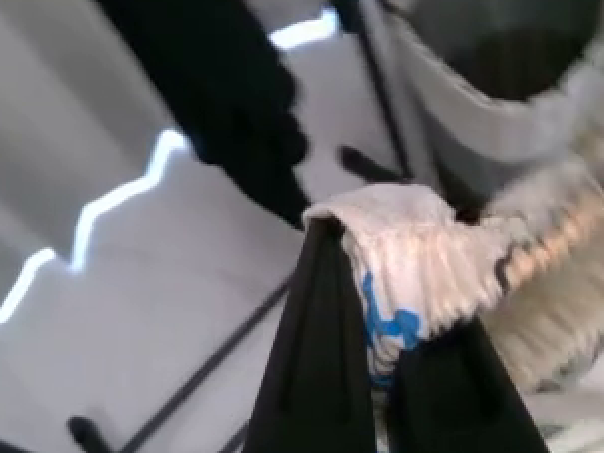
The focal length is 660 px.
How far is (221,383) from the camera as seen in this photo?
113.9 cm

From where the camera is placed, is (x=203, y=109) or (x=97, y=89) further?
(x=97, y=89)

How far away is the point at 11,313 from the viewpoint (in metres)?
1.346

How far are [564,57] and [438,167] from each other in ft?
1.018

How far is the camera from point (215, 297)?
1.239 meters

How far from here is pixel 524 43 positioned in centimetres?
118.7

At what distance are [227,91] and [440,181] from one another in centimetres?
56.8

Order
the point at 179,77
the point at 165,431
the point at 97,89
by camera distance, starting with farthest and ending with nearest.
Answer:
the point at 97,89 > the point at 165,431 > the point at 179,77

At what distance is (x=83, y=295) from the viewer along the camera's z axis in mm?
1324

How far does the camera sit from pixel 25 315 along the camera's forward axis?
4.374 feet

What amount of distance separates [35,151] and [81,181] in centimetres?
12.7

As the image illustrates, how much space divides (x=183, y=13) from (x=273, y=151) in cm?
21.3

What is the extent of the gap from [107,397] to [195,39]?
804 mm

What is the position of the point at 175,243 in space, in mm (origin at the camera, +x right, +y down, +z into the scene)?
(-257, 36, 1331)

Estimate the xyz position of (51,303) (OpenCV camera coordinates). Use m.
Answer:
(-0.513, 0.159, 1.332)

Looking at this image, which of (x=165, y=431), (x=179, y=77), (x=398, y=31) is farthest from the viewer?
(x=165, y=431)

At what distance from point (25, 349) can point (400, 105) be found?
87.0 cm

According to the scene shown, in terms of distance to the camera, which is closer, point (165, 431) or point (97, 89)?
point (165, 431)

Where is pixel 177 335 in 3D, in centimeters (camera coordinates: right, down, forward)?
(-23.2, 20.6, 121.6)

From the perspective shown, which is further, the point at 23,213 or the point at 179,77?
the point at 23,213

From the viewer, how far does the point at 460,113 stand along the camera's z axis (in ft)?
2.627

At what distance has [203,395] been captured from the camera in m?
1.134

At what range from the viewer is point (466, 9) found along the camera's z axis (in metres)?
1.138
